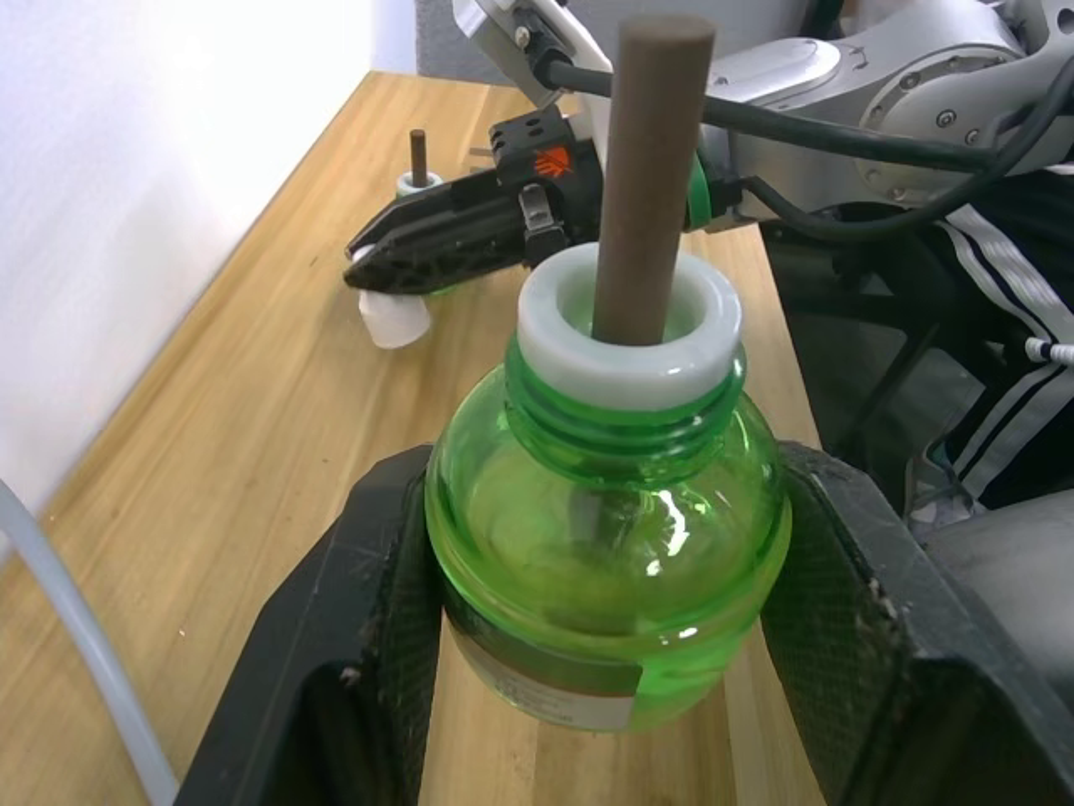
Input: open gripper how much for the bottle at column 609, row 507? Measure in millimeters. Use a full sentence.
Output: Side to side, the width of the bottle at column 609, row 507 is about 42 mm.
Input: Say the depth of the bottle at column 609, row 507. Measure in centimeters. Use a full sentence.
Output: The bottle at column 609, row 507 has a depth from the camera of 6.7 cm.
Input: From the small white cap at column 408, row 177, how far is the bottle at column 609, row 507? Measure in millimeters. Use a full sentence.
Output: The bottle at column 609, row 507 lies at a distance from the small white cap at column 408, row 177 of about 281 mm.
